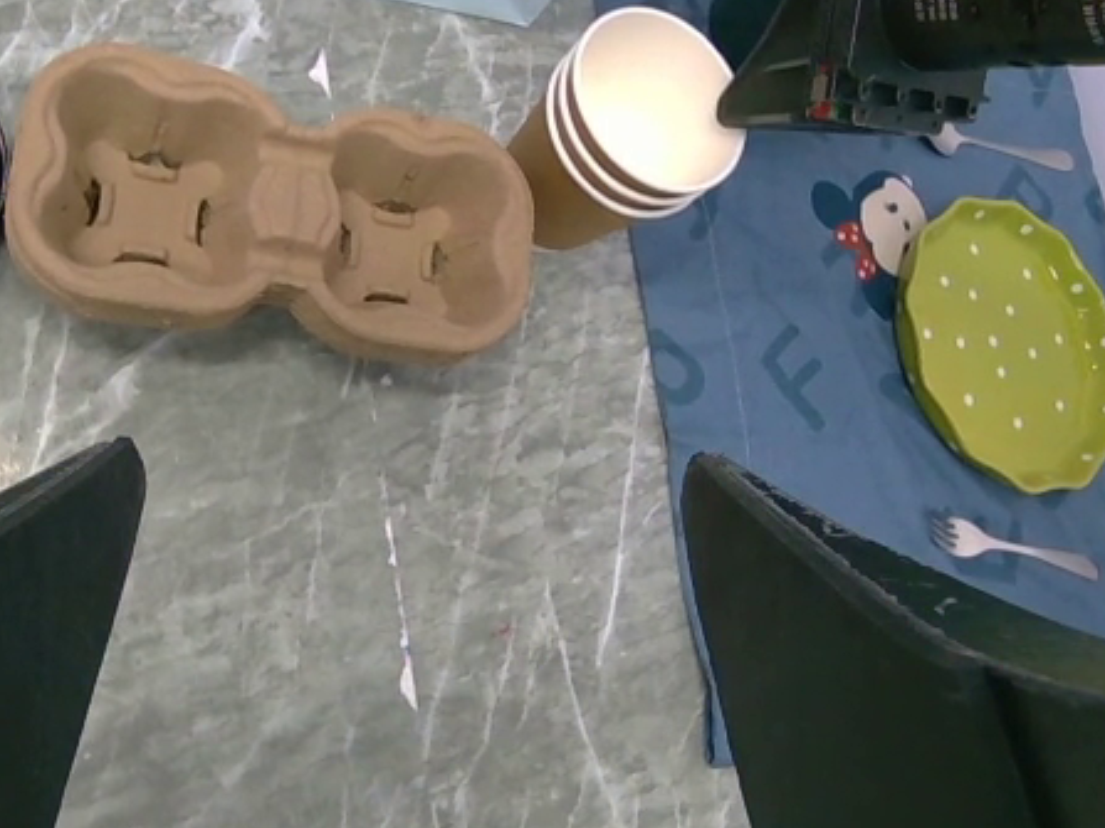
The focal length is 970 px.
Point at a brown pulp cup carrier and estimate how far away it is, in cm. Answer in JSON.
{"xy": [166, 201], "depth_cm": 41.7}
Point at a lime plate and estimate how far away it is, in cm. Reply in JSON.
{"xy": [1012, 359], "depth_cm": 62.9}
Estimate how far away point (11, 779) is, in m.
0.107
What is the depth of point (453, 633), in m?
0.451
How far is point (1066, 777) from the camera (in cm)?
5.7
